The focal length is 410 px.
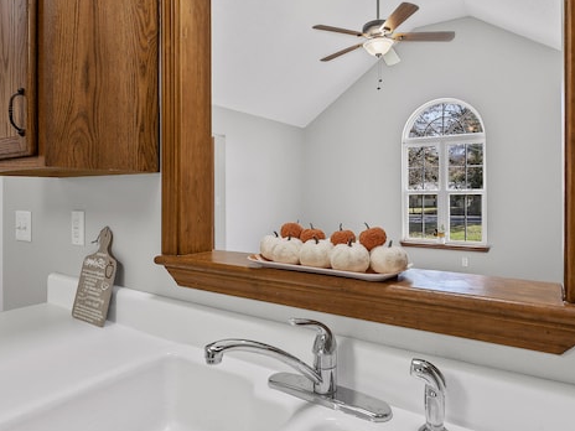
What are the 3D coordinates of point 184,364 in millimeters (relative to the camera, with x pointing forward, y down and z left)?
(972, 346, 239)

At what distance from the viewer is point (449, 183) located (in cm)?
510

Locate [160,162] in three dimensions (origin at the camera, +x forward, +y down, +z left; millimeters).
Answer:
(1101, -143, 339)

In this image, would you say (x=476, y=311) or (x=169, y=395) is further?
(x=169, y=395)

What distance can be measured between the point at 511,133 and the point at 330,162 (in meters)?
2.44

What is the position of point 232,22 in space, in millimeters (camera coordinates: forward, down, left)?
(3546, -1709, 483)

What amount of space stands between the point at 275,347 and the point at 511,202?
184 inches

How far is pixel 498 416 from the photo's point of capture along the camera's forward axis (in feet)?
2.11

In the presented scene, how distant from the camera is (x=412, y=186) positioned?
211 inches

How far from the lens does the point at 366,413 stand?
0.70 meters

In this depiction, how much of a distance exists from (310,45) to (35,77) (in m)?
3.90

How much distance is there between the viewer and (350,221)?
583 centimetres

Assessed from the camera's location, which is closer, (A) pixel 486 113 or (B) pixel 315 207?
(A) pixel 486 113

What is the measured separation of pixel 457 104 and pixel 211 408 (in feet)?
16.5

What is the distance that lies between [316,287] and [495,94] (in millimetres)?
4808

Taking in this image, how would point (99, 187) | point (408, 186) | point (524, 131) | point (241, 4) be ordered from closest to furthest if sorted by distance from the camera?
point (99, 187) < point (241, 4) < point (524, 131) < point (408, 186)

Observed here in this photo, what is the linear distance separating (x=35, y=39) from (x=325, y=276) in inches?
31.2

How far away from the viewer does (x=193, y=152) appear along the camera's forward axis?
1.09m

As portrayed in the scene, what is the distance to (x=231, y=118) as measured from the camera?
15.7 feet

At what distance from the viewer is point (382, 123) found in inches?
216

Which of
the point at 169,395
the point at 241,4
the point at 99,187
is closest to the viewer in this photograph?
the point at 169,395

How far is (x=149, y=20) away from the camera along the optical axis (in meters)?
1.07

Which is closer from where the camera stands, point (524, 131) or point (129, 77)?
point (129, 77)
